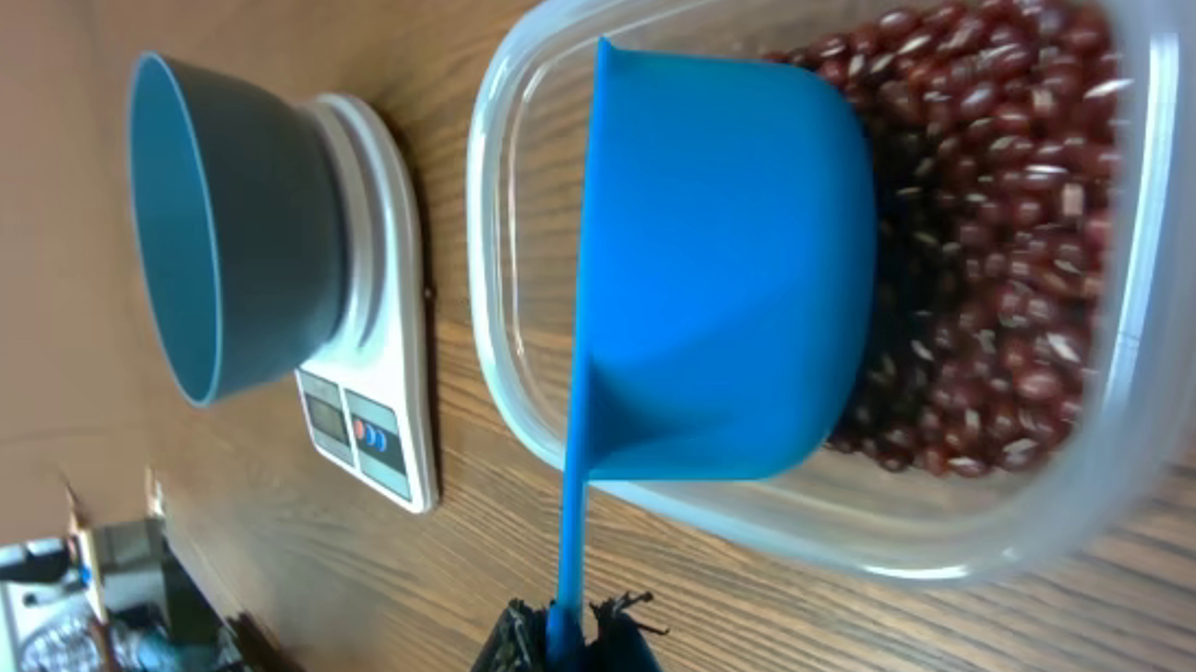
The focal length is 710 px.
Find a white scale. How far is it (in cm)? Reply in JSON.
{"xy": [363, 380], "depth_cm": 39.3}
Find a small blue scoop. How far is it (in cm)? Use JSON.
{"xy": [727, 234], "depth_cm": 11.4}
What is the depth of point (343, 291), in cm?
34.8
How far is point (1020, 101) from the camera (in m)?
0.119
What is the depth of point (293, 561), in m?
0.612
